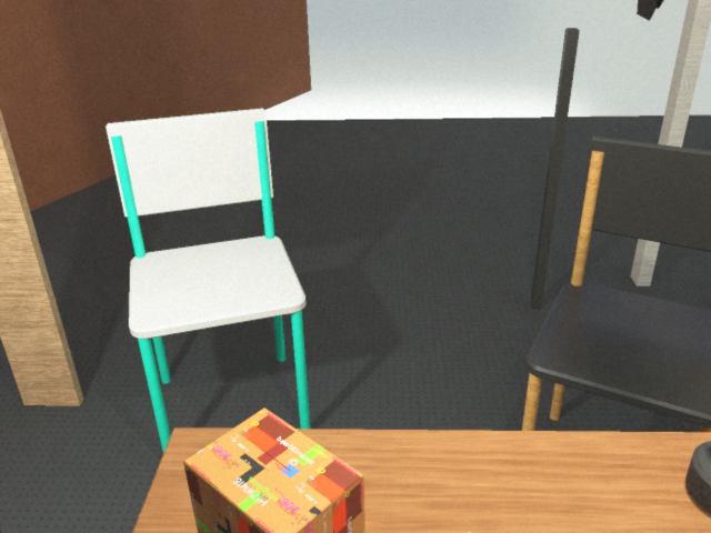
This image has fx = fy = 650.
The photo places the spot at pixel (193, 425) at a depth of 1.9 meters.
Of the spot at pixel (461, 323) and the spot at pixel (350, 239), nearest the camera position is the spot at pixel (461, 323).
The spot at pixel (410, 329) appears at a camera distance of 2.4 meters.
The spot at pixel (708, 496) and the spot at pixel (666, 272) differ in depth, and the closer of them is the spot at pixel (708, 496).
Seen from the camera, the spot at pixel (253, 455) lies at a depth of 0.4 meters.
